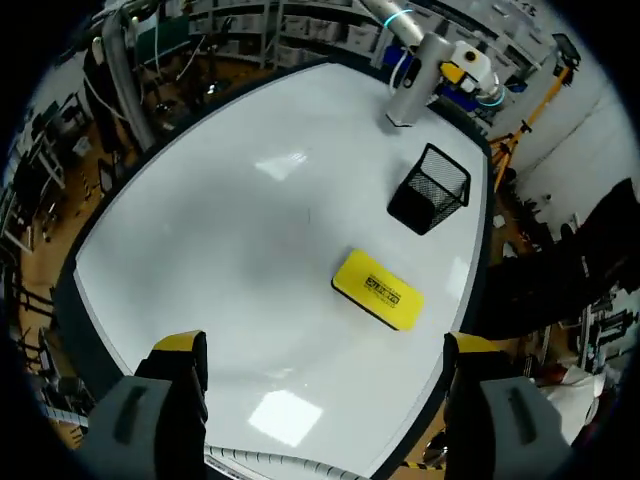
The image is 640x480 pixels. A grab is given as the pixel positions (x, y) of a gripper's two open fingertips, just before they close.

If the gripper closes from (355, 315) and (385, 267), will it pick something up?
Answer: Yes

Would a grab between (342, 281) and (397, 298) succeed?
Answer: No

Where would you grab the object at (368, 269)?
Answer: [[356, 323], [393, 268]]

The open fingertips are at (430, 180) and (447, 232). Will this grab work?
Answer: Yes

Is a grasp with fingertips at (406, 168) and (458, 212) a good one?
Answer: Yes

